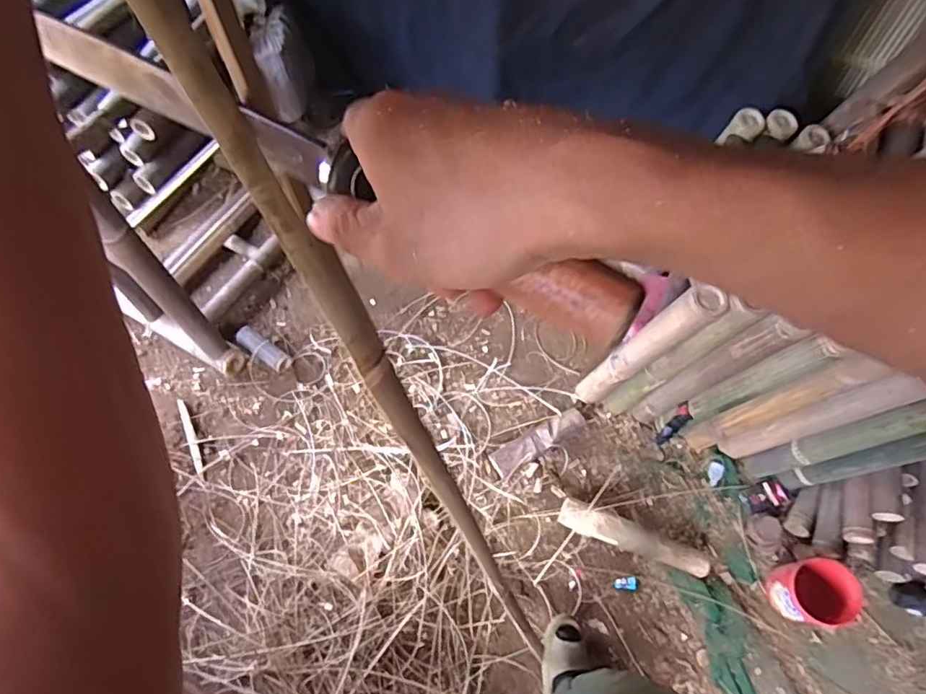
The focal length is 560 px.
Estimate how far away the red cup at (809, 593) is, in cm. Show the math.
Endpoints: (765, 592), (864, 592)
Actual size ≈ 22.9 cm
Size in pixels = 864 − 765 = 99 px
Distance from the camera = focal length × actual size / size in pixels = 560 × 22.9 / 99 = 129.5 cm
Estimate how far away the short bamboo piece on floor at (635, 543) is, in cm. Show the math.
Endpoints: (559, 509), (712, 566)
Actual size ≈ 40.6 cm
Size in pixels = √((712 − 559)² + (566 − 509)²) = 163 px
Distance from the camera = focal length × actual size / size in pixels = 560 × 40.6 / 163 = 139.5 cm
